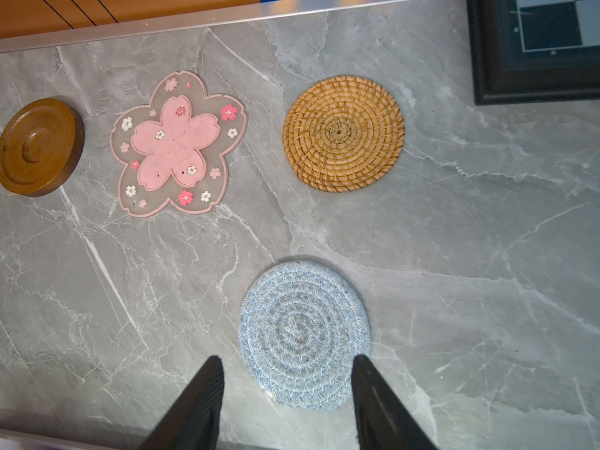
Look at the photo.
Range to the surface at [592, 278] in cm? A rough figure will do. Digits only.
20
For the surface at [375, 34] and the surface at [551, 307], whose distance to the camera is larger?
surface at [375, 34]
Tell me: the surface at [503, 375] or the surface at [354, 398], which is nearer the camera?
surface at [354, 398]
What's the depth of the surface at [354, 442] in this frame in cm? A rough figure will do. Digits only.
20
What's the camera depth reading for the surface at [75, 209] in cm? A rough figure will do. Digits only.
27
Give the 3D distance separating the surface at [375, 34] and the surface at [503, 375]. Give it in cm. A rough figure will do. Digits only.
29
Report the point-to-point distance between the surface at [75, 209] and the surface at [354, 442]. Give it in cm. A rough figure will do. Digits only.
33
